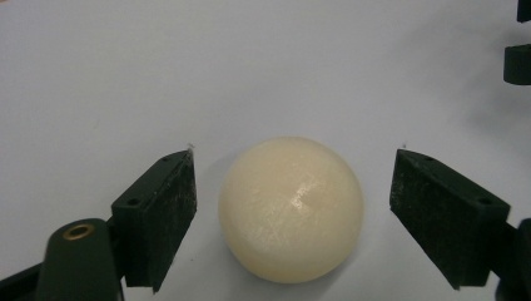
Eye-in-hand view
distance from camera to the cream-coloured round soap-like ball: 116 mm
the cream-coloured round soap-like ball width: 62 mm
